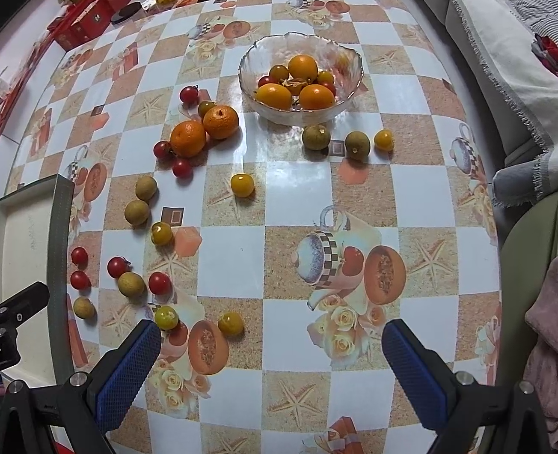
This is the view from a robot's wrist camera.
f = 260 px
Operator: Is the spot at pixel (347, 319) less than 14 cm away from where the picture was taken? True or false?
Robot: False
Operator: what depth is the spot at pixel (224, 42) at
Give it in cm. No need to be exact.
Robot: About 31 cm from the camera.
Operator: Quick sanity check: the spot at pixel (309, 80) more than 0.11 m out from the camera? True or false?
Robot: True
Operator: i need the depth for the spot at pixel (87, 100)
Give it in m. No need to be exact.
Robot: 0.31 m, roughly.
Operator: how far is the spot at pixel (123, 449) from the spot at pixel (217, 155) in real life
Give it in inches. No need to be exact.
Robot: Somewhere around 14 in.
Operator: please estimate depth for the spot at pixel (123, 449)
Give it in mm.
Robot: Roughly 188 mm.
